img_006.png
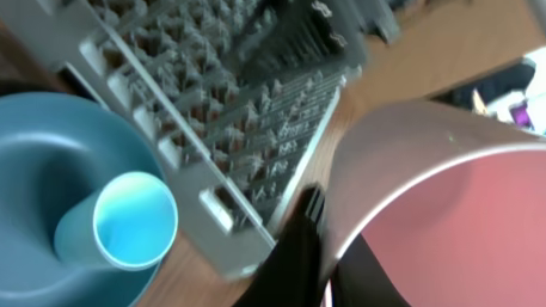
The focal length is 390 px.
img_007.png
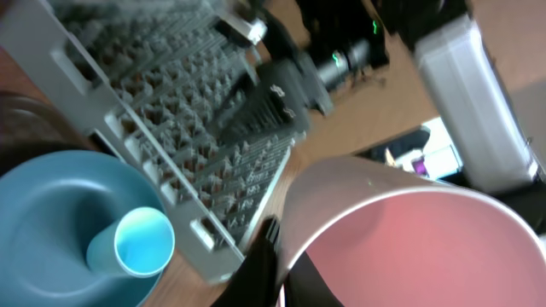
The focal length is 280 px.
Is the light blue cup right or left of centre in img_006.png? left
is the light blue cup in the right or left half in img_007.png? left
